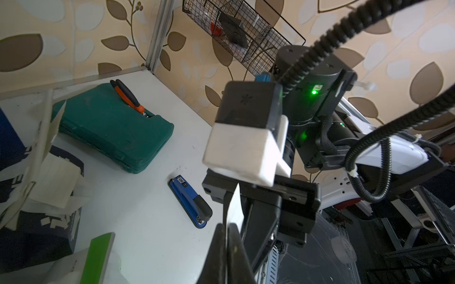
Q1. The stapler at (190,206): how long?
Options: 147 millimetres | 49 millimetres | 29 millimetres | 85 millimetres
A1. 147 millimetres

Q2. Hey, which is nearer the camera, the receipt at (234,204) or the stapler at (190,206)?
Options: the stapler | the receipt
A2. the receipt

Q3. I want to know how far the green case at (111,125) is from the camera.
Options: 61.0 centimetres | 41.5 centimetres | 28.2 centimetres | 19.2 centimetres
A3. 41.5 centimetres

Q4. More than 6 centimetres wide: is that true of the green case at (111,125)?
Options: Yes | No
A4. Yes

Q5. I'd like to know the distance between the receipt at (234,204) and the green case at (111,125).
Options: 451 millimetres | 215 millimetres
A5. 451 millimetres

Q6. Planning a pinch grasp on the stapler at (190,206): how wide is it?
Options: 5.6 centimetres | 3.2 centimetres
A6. 5.6 centimetres

